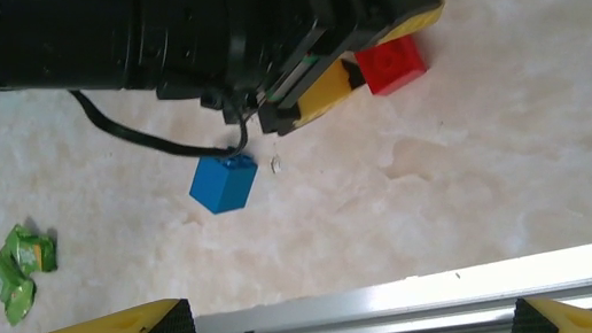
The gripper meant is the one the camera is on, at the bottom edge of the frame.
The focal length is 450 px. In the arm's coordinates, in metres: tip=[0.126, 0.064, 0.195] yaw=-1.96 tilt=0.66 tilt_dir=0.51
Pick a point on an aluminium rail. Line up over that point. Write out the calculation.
Aluminium rail: pixel (443, 295)
Spot straight below the gripper: (525, 196)
Error right in the image ≈ -0.048 m
Error up in the image ≈ -0.066 m
Image right, in the arm's axes = (cos(yaw), sin(yaw)) = (cos(-1.96), sin(-1.96)) = (-0.379, -0.925)
Image up, in the arm's axes = (-sin(yaw), cos(yaw)) = (0.925, -0.379)
Move = error right × image right + error up × image up = -0.048 × (-0.379, -0.925) + (-0.066) × (0.925, -0.379) = (-0.043, 0.069) m
Target = tip + move = (0.126, 0.064) + (-0.043, 0.069) = (0.083, 0.133) m
Distance to move = √((-0.043)² + 0.069²) = 0.081 m
Lined up to begin with (within 0.02 m)? 0.081 ≥ 0.02, so no
